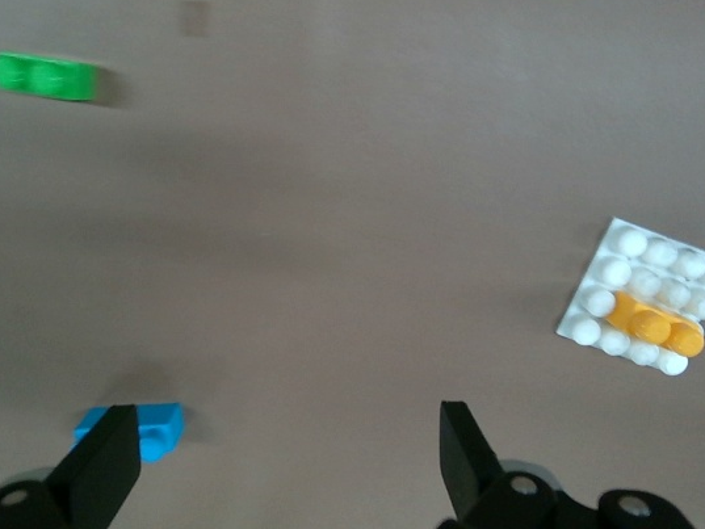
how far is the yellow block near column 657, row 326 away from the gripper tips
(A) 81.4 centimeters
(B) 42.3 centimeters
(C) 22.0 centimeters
B
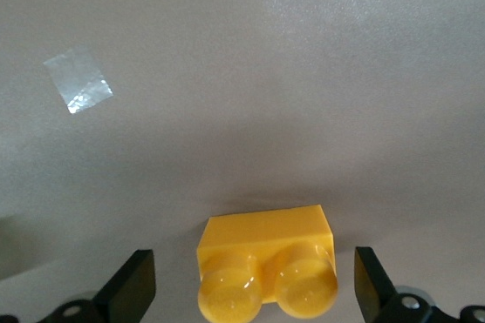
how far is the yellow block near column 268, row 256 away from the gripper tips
1.3 centimeters
